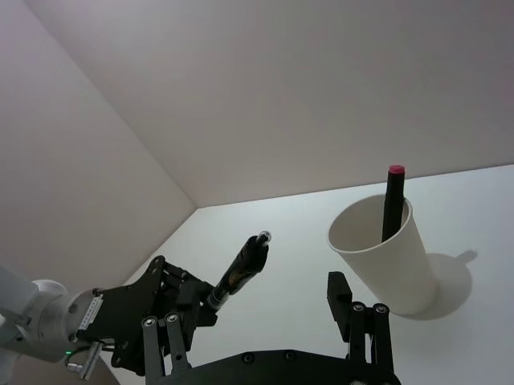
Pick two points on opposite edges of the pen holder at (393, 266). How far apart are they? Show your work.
True size: about 13.2 cm
Edges: (352, 205), (434, 295)
Size in pixels = sqrt((434 - 352)^2 + (295 - 205)^2) = 122 px
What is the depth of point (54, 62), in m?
0.803
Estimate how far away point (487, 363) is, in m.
0.276
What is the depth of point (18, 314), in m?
0.292
